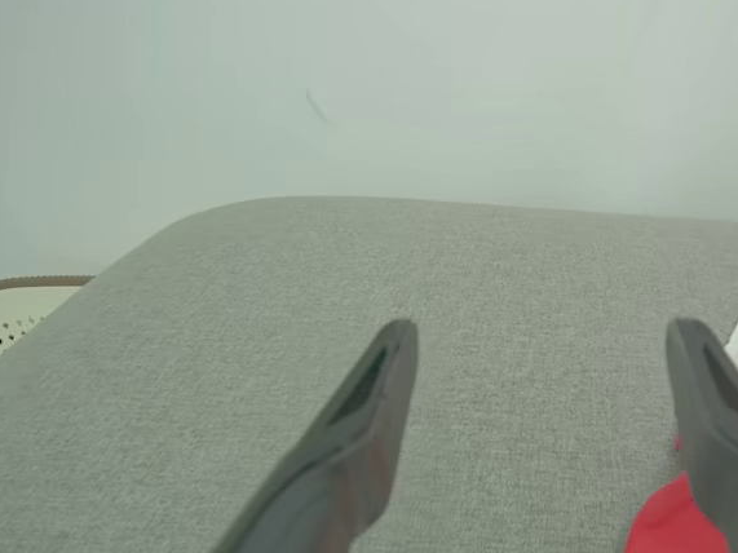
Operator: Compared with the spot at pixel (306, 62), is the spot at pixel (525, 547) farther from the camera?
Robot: No.
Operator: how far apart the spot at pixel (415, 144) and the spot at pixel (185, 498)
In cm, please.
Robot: 43.1
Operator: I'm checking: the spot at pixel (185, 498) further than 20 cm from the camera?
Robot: Yes.
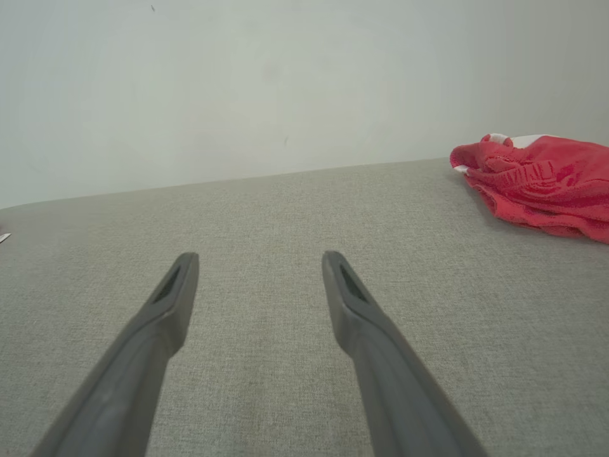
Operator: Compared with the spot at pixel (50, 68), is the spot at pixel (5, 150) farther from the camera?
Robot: Yes.
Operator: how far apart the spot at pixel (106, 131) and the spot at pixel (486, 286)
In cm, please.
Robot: 65.2
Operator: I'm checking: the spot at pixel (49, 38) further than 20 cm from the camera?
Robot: Yes.
